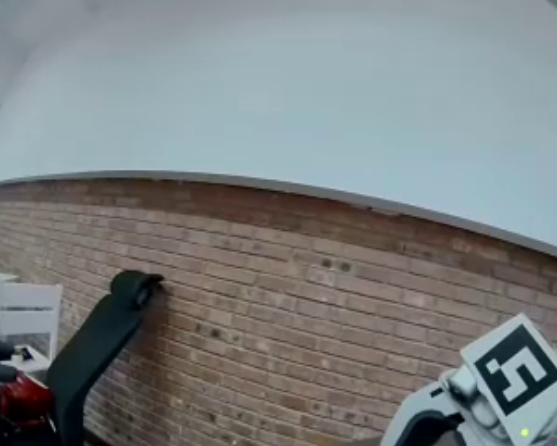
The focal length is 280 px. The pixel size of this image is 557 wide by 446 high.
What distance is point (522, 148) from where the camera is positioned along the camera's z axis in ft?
2.41

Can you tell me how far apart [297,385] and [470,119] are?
3.737ft

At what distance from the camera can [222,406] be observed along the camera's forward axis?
102.2 cm

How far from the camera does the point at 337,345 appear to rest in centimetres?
90.3

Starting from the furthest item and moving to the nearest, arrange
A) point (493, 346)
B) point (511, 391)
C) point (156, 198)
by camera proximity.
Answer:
point (156, 198) → point (493, 346) → point (511, 391)

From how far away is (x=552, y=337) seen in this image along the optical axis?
23.08 inches

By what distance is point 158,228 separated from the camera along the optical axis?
54.52 inches

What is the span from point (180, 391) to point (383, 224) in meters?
1.08

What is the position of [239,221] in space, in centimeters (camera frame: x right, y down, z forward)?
(-15.3, -0.9, 120.6)

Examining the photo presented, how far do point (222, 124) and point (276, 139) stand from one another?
265 mm

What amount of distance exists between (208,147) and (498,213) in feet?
3.55

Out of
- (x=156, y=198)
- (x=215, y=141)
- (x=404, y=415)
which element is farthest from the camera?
(x=156, y=198)

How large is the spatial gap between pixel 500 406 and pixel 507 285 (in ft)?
2.83

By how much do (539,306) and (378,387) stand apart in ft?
2.19

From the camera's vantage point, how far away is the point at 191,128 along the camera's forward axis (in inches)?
50.76

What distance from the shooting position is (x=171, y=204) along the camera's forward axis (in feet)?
4.56

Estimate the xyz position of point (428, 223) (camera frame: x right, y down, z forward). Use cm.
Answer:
(50.7, -2.5, 90.4)

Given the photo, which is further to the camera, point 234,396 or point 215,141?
point 215,141

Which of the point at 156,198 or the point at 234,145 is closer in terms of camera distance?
the point at 234,145

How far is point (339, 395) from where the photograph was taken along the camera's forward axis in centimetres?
84.7

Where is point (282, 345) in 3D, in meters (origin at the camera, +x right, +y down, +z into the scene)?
(-0.008, 0.434, 0.987)

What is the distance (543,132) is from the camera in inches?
28.46

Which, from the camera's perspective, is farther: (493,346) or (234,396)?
(234,396)
